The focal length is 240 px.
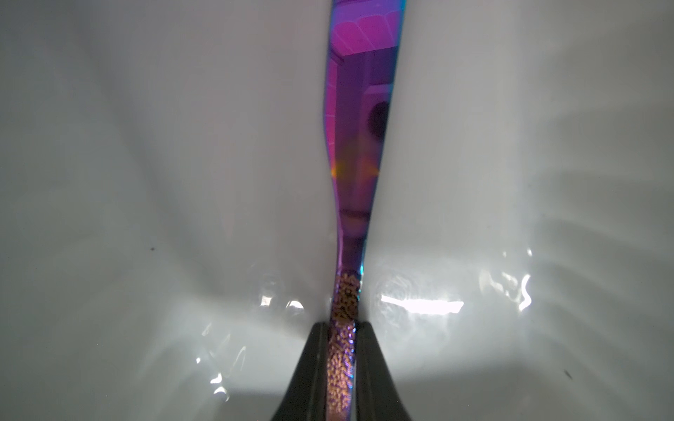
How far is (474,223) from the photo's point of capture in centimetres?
7.9

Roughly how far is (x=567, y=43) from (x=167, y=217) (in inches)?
4.95

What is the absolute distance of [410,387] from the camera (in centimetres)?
10.7

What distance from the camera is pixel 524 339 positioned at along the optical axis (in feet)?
0.314

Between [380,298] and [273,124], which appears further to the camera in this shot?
[380,298]

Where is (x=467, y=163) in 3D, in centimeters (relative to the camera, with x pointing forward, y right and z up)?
(7.2, 3.9, 1.1)

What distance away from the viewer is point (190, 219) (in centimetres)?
7.9

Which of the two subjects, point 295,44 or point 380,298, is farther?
point 380,298

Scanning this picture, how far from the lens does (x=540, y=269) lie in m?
0.083

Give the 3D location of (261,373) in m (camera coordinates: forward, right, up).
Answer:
(0.103, -0.035, -0.070)

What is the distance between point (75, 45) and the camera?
0.061 meters

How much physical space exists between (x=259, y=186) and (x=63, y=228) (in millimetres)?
50

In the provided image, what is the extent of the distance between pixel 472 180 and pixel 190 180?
0.089 meters

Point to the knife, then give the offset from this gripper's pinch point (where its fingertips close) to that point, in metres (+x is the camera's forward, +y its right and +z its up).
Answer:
(359, 146), offset (-0.025, 0.006, 0.067)

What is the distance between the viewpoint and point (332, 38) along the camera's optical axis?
0.202 feet

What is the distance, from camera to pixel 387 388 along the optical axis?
0.207 ft

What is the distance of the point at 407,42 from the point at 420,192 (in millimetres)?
40
